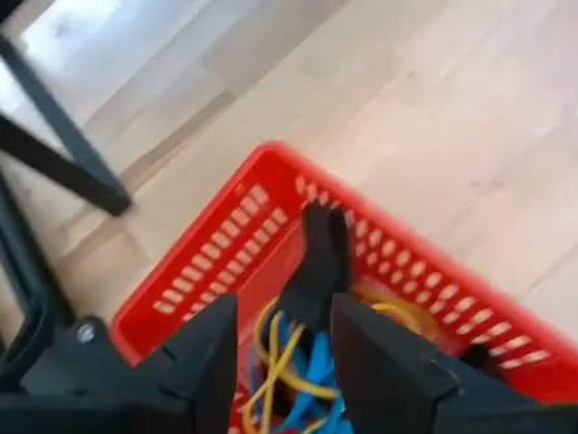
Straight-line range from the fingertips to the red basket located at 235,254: 4.2 in.
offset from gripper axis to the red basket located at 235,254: 0.6 in to the left, then 1.0 in down.
